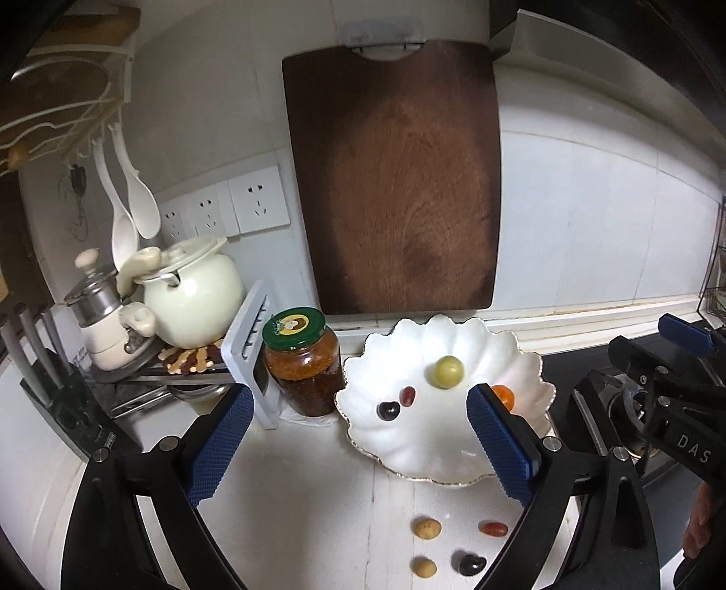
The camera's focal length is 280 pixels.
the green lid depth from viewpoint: 34cm.
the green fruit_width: 5cm.
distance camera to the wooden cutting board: 32cm.
